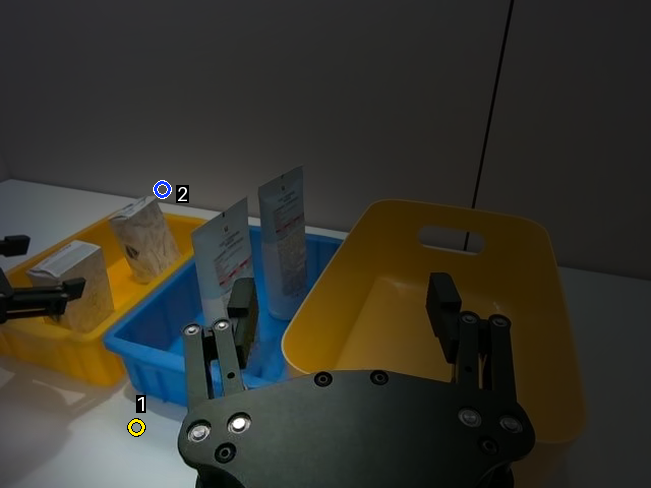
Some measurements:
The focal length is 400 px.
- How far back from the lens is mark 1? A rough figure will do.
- 36 centimeters
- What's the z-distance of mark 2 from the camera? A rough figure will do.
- 76 centimeters
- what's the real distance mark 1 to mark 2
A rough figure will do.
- 51 centimeters
